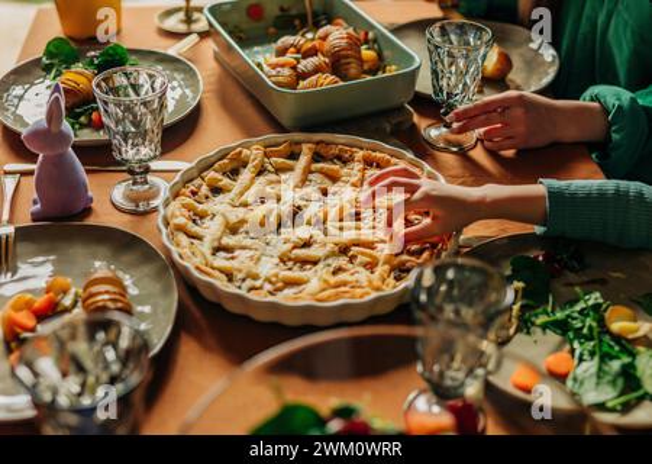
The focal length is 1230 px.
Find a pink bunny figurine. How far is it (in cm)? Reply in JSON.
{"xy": [57, 164], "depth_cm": 126.3}
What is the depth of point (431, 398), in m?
1.027
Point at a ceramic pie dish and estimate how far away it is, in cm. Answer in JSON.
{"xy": [271, 302], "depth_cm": 113.7}
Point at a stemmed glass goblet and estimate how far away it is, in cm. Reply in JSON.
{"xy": [134, 131], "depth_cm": 128.8}
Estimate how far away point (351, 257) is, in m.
1.228
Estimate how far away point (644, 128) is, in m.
1.419
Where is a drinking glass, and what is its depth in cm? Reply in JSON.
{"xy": [457, 332], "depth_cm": 96.5}
